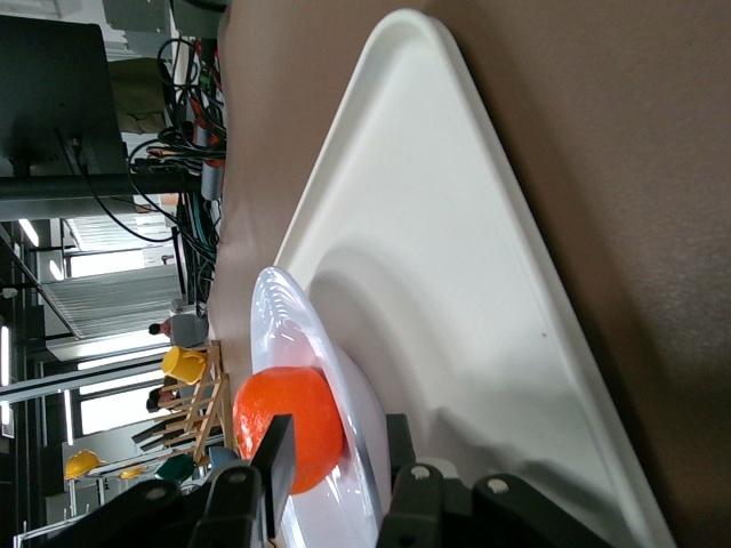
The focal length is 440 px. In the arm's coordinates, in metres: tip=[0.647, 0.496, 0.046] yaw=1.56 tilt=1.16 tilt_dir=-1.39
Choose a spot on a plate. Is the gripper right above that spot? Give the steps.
Plate: at (338, 513)
Spot straight below the gripper: (347, 434)
Gap right in the picture ≈ -0.077 m
Gap up in the picture ≈ -0.116 m
Picture right, in the arm's axes = (cos(yaw), sin(yaw)) = (cos(1.56), sin(1.56)) = (0.011, 1.000)
Picture up, in the arm's axes = (-sin(yaw), cos(yaw)) = (-1.000, 0.011)
Move = gap right · picture right + gap up · picture up = -0.077 · (0.011, 1.000) + (-0.116) · (-1.000, 0.011) = (0.115, -0.078) m
New position = tip + move = (0.647, 0.496) + (0.115, -0.078) = (0.762, 0.418) m
Length of the move = √(0.115² + (-0.078)²) = 0.139 m
Lined up (within 0.02 m)? 0.139 ≥ 0.02, so no
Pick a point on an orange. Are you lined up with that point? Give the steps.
Orange: at (298, 393)
Spot straight below the gripper: (347, 434)
Gap right in the picture ≈ -0.085 m
Gap up in the picture ≈ -0.030 m, after correcting for the viewing angle (in raw pixels, the point is above the landing spot)
Picture right, in the arm's axes = (cos(yaw), sin(yaw)) = (cos(1.56), sin(1.56)) = (0.011, 1.000)
Picture up, in the arm's axes = (-sin(yaw), cos(yaw)) = (-1.000, 0.011)
Move = gap right · picture right + gap up · picture up = -0.085 · (0.011, 1.000) + (-0.030) · (-1.000, 0.011) = (0.029, -0.085) m
New position = tip + move = (0.647, 0.496) + (0.029, -0.085) = (0.676, 0.411) m
Length of the move = √(0.029² + (-0.085)²) = 0.090 m
Lined up (within 0.02 m)? 0.090 ≥ 0.02, so no
